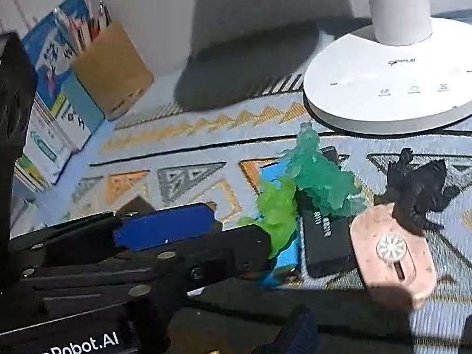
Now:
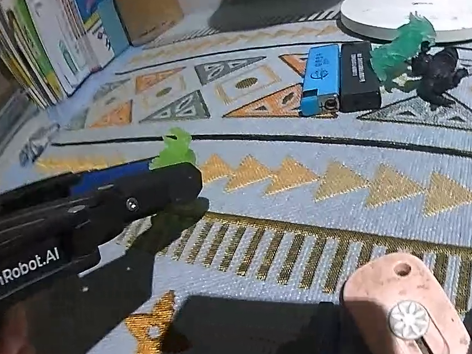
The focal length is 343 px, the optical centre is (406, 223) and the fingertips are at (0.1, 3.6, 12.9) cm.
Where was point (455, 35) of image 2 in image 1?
[444, 118]
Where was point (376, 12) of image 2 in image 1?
[346, 85]
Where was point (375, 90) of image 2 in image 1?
[344, 254]
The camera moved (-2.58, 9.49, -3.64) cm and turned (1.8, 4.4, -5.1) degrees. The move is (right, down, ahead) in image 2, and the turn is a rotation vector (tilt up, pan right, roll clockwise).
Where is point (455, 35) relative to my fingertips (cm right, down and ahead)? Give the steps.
Match in image 1: (444, 118)
Lens distortion: too large to triangulate
Estimated depth ≈ 24.7 cm
Right of the camera ≈ 3.9 cm
Down from the camera ≈ -15.3 cm
From the fingertips = (right, down, depth) - fingertips = (3.9, -15.3, 24.7) - (0.1, 3.6, 12.9) = (3.8, -18.9, 11.8) cm
If I closed now, would that point be between the fingertips? no
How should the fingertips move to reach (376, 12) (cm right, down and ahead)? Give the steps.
Match in image 1: (346, 85)
Lens distortion: too large to triangulate
Estimated depth ≈ 26.6 cm
Right of the camera ≈ -2.7 cm
Down from the camera ≈ -19.1 cm
From the fingertips = (right, down, depth) - fingertips = (-2.7, -19.1, 26.6) - (0.1, 3.6, 12.9) = (-2.8, -22.7, 13.7) cm
If I closed now, would that point be between the fingertips? no
